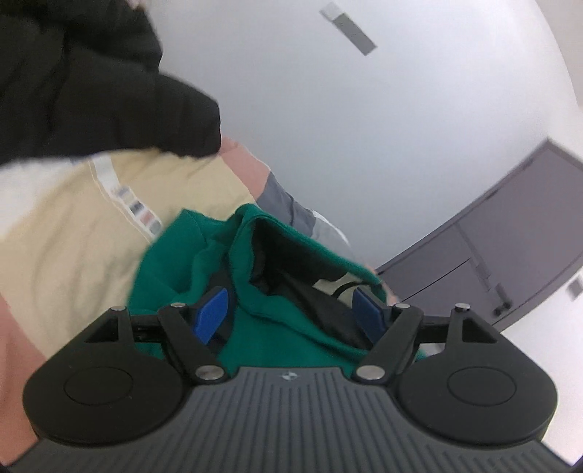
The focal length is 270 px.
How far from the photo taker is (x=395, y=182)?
1641 mm

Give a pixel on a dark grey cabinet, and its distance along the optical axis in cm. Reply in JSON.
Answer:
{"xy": [510, 237], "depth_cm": 126.2}

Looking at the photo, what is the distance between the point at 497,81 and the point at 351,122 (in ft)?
3.595

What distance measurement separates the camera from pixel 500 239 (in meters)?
1.320

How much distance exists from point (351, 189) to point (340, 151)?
26.4 centimetres

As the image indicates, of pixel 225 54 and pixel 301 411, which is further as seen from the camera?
pixel 225 54

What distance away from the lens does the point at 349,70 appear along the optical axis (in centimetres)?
130.7

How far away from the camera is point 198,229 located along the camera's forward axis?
1.042 feet

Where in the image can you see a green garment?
[175, 262]

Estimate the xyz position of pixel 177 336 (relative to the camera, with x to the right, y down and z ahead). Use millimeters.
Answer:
(-36, 35, 75)

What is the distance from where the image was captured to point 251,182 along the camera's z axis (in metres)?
0.584

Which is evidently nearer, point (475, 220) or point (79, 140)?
point (79, 140)

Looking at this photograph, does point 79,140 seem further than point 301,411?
Yes

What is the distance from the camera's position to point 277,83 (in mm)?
1389

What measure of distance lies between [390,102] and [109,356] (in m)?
1.655

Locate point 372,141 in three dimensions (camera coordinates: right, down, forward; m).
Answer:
(0.497, -0.524, 1.518)

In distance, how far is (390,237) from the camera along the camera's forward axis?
6.177ft

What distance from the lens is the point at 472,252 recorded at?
1450mm

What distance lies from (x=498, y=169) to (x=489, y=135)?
10.79 inches
